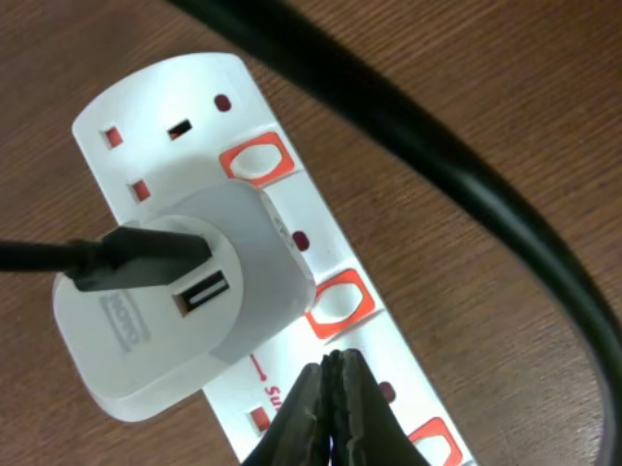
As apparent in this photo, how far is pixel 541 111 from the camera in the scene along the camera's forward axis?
152 millimetres

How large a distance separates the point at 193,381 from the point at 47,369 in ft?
0.35

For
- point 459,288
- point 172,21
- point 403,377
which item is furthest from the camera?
point 172,21

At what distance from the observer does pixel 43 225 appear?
18.1cm

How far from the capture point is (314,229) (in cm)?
14.0

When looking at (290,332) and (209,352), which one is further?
(290,332)

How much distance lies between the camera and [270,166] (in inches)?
5.63

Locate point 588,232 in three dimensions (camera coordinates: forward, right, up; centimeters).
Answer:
(14.7, 10.1, 0.0)

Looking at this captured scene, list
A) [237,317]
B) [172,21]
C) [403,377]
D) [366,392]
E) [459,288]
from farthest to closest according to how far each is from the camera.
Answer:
[172,21] → [459,288] → [403,377] → [237,317] → [366,392]

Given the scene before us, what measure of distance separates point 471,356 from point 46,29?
0.22 m

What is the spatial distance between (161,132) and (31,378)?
4.66 inches

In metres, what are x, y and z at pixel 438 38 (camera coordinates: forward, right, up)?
(0.160, 0.050, 0.076)

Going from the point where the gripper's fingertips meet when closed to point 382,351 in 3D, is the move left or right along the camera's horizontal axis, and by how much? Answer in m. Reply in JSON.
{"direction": "right", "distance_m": 0.019}

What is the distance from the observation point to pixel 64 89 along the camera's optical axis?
0.604 ft

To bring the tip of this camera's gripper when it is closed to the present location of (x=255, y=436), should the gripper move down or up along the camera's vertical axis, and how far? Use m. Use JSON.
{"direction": "down", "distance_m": 0.031}

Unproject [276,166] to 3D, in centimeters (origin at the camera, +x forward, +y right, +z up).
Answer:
(14.3, -1.1, 2.3)

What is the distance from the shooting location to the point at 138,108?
14.9 cm

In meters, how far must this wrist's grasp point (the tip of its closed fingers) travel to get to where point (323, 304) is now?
0.04

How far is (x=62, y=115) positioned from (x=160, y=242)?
0.439ft

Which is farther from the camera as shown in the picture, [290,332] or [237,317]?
[290,332]

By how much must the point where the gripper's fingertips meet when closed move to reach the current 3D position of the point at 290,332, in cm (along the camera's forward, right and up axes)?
(3.9, -1.0, 0.3)

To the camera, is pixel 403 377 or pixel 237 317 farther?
pixel 403 377

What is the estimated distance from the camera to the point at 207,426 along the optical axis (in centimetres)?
16.4

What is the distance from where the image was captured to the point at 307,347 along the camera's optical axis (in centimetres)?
13.3

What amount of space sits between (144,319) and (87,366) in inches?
0.79

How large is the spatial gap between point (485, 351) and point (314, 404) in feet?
0.33

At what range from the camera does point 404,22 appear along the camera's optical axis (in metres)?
0.16
